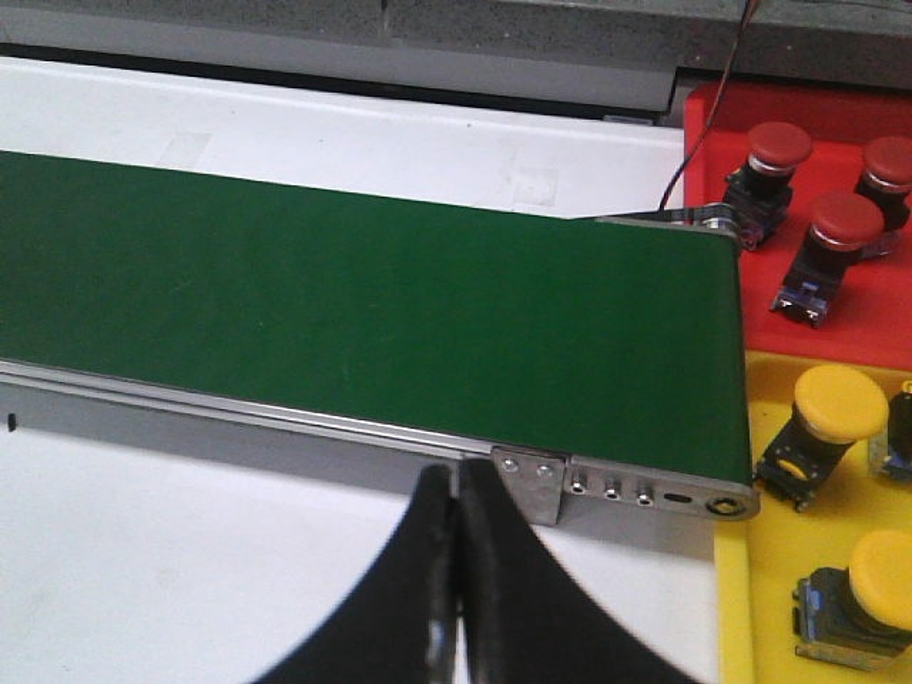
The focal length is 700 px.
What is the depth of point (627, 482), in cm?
30.2
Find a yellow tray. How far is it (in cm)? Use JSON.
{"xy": [774, 549], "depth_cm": 34.5}
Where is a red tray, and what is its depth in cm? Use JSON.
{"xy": [865, 328], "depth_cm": 42.7}
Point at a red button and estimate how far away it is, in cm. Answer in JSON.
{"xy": [780, 143], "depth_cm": 41.9}
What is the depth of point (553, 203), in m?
0.510
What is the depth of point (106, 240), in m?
0.400
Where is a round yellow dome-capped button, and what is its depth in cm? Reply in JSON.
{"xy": [841, 405], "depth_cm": 30.7}
